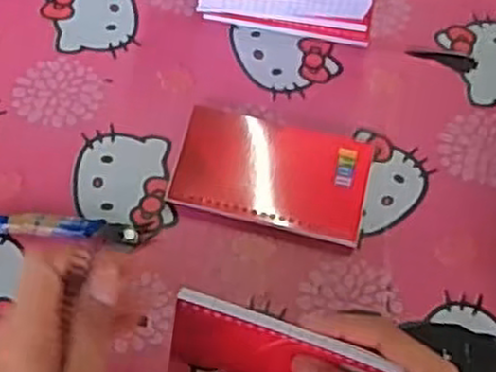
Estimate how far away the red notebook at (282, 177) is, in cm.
53.7
